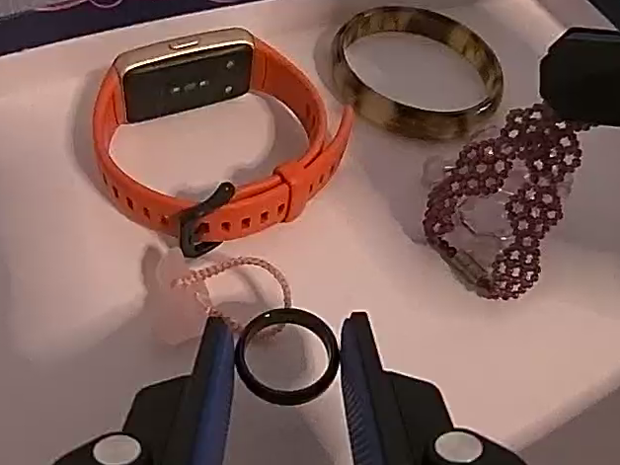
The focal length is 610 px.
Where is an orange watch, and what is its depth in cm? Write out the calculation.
Pixel: (159, 79)
Edges: (111, 68), (305, 206)
Size in pixels = sqrt((305 - 111)^2 + (206 - 68)^2) = 238 px
Actual size ≈ 6.7 cm
Distance from the camera = focal length * actual size / size in pixels = 610 * 6.7 / 238 = 17.2 cm
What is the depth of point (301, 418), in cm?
13.2
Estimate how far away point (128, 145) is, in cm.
17.6
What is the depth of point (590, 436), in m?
0.132
